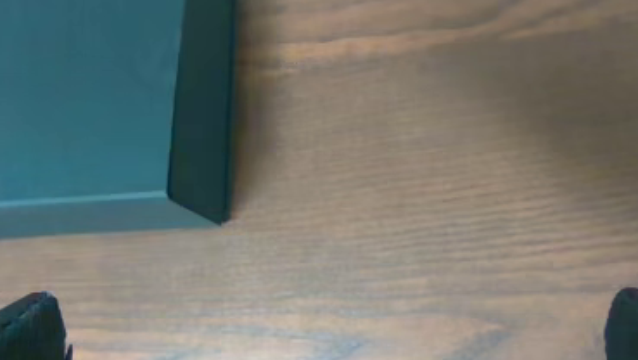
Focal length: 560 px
The spot at pixel (x=405, y=25) and the spot at pixel (x=104, y=106) differ in depth, and the closer of them is the spot at pixel (x=104, y=106).
In this image, the depth of the spot at pixel (x=433, y=66) is roughly 37.0 cm.
The camera is separated from the spot at pixel (x=197, y=289) by 36.6 cm.
